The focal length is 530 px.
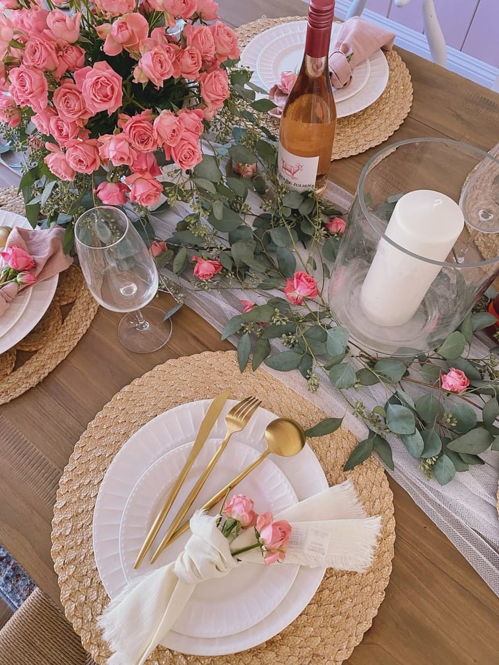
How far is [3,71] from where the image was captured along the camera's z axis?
59 cm

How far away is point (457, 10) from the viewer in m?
2.04

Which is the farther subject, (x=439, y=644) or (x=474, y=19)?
(x=474, y=19)

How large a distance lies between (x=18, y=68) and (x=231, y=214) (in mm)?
336

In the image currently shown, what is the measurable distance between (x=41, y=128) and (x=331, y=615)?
2.06 ft

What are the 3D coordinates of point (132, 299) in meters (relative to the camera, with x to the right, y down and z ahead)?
(-0.15, -0.04, 0.69)

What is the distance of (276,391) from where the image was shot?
70cm

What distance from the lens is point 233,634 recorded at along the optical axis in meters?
0.54

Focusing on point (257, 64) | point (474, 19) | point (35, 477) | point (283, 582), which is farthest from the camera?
point (474, 19)

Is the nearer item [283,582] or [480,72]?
[283,582]

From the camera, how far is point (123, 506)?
2.00 feet

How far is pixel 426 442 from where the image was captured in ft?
2.13

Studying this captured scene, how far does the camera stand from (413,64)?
1076 mm

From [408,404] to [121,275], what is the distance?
40 cm

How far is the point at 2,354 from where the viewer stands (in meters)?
0.74

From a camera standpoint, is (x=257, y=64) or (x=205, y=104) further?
(x=257, y=64)

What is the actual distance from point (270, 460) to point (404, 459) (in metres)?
0.17

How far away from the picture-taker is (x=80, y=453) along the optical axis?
66cm

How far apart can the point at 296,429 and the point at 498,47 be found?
6.85ft

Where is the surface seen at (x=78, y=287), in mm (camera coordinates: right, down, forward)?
(-261, -68, 806)

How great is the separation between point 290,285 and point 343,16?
2.28 metres

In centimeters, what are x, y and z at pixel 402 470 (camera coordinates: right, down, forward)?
(19, 17, 66)

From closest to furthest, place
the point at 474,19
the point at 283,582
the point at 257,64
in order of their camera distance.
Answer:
the point at 283,582 < the point at 257,64 < the point at 474,19
